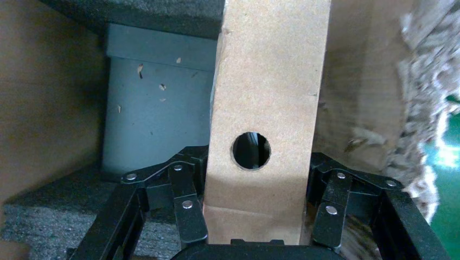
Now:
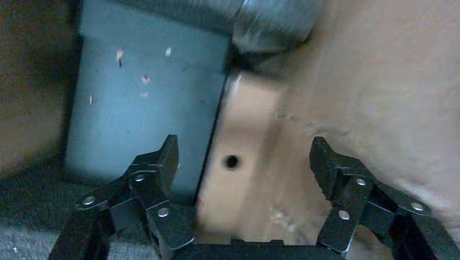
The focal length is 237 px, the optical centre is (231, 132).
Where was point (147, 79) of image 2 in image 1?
[164, 87]
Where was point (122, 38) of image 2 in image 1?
[140, 55]
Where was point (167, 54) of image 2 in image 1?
[178, 64]
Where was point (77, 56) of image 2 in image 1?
[107, 74]
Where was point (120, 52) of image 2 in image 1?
[140, 67]
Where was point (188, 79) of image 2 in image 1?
[198, 82]
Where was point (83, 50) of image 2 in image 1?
[111, 69]
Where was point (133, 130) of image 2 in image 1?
[156, 132]
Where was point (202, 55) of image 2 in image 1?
[207, 60]
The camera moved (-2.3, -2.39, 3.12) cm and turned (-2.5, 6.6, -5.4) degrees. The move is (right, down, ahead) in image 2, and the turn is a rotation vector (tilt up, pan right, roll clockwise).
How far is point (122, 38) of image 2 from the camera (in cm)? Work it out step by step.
Same point in image 1: (140, 55)
Lens distortion: small
Without the rotation = (140, 55) rotated by (2.5, -6.6, 5.4) degrees = (114, 29)
Parallax in y = 29 - 38 = -9 px, too small to triangulate
Depth ≈ 24.3 cm
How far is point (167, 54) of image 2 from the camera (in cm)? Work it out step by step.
Same point in image 1: (178, 64)
Lens distortion: small
Without the rotation = (178, 64) rotated by (2.5, -6.6, 5.4) degrees = (155, 44)
Parallax in x = 155 - 167 = -12 px
Pixels from centre = 155 - 231 = -76 px
Depth = (focal length * move right - pixels from centre * move ahead) / parallax = (237 * (-2.3) - (-76) * 3.12) / (-12) = (-545.1 - (-237.12)) / (-12) = -307.98 / (-12) = 25.7 cm
